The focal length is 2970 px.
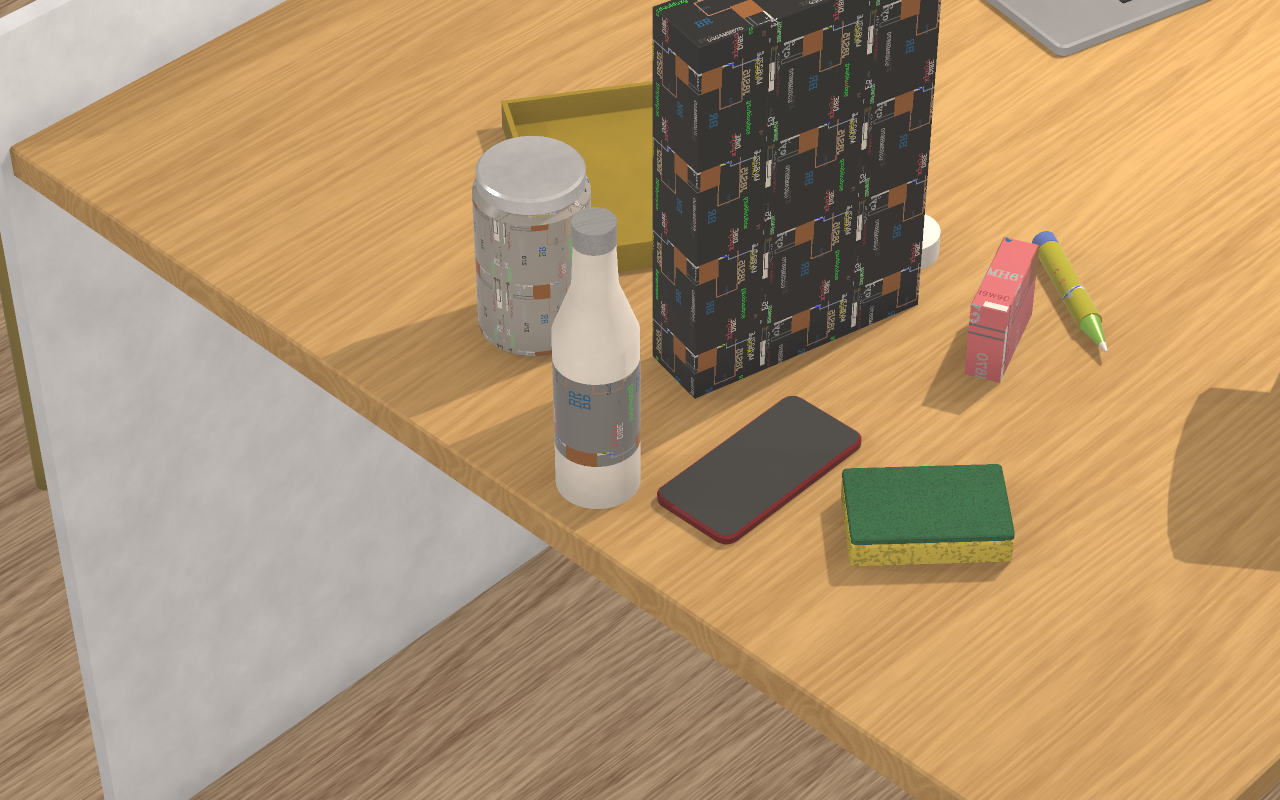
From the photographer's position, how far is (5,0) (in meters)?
4.08

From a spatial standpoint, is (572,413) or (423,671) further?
(423,671)

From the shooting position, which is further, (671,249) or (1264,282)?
(1264,282)

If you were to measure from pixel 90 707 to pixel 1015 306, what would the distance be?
1.11 m

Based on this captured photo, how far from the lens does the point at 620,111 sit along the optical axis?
2.42 metres

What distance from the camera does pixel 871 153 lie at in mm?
2113

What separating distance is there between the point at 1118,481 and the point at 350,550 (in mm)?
1108

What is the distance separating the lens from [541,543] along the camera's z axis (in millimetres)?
3259

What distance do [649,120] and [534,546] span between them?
0.93 meters

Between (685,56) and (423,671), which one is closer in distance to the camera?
(685,56)

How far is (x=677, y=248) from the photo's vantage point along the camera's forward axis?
2095 millimetres

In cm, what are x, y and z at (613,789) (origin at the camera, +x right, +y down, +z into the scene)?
(-2.7, 39.4, 300.7)

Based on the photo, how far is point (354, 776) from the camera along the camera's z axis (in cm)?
302.1

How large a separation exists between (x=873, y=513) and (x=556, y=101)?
0.54 metres

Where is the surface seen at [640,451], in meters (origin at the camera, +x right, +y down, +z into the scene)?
(0.000, 0.036, 2.081)

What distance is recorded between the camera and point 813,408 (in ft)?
7.03

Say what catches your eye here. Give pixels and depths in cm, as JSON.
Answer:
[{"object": "phone", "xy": [759, 469], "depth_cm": 209.3}, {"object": "jar", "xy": [525, 238], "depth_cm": 211.7}]

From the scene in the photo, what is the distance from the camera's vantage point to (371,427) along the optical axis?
2.93 metres
